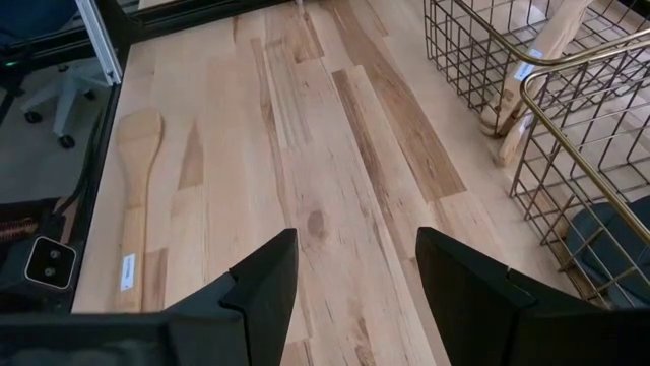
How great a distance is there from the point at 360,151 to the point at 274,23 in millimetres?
315

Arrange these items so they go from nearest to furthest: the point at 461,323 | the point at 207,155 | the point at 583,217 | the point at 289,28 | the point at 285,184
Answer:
the point at 461,323, the point at 583,217, the point at 285,184, the point at 207,155, the point at 289,28

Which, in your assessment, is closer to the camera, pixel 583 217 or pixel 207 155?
pixel 583 217

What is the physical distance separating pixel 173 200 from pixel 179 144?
3.37 inches

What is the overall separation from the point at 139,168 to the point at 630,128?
547mm

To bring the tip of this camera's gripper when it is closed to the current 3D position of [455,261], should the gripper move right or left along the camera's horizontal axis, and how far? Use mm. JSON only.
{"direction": "right", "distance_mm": 19}

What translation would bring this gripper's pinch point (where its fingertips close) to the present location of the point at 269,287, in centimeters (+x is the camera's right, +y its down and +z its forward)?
(-2.4, 0.4, -3.8)

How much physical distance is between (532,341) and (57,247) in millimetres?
397

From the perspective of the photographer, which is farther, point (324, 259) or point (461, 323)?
point (324, 259)

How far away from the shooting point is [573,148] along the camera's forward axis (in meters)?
0.20

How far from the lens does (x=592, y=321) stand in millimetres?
44

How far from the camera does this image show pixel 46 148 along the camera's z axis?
1.76 metres

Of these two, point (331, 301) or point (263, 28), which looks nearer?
point (331, 301)

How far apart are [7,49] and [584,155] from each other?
885 mm

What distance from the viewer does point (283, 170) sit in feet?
1.22

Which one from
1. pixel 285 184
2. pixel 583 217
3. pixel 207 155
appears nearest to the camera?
pixel 583 217

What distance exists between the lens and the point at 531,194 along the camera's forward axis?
1.021ft

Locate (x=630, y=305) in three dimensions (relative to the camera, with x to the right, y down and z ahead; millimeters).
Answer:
(207, 85, 226)

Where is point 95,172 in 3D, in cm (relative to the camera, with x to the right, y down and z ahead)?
(-29.3, -1.4, 40.6)

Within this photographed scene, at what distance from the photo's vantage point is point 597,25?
1.405ft

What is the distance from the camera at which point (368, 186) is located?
34.3 cm

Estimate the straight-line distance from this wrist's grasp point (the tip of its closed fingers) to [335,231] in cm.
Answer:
21.2

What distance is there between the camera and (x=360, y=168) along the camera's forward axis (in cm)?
35.6

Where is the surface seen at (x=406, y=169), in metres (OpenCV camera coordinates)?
(0.080, -0.015, 0.348)

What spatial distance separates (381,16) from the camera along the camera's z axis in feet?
1.68

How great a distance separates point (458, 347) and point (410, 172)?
0.902ft

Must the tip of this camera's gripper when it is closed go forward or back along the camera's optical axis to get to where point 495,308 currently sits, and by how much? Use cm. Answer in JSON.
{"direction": "back", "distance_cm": 4.5}
